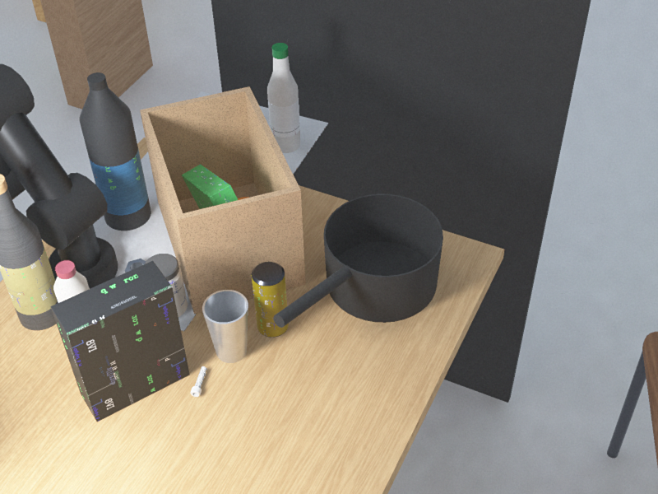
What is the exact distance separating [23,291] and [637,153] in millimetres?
2370

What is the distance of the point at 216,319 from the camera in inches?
59.23

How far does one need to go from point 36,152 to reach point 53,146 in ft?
6.275

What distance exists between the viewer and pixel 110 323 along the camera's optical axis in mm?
1323

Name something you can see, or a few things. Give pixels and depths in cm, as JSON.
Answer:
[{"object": "bottle", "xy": [284, 101], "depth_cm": 179.9}]

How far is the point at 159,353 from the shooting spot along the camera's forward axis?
4.669 feet

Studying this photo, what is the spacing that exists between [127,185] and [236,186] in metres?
0.232

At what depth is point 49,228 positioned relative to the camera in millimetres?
1524

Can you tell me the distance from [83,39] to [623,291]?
1.977 m

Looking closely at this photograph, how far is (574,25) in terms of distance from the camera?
5.562 ft

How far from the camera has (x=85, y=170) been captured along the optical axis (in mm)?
3223

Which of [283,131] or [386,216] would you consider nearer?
[386,216]

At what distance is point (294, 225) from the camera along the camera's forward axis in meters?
1.524

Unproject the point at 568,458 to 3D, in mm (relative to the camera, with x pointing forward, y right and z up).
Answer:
(2379, 613, -539)

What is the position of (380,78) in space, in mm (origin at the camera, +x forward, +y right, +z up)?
(1975, 109, 357)

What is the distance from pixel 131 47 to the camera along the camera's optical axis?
3490mm

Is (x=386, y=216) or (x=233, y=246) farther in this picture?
(x=386, y=216)

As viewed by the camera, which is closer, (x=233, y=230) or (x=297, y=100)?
(x=233, y=230)
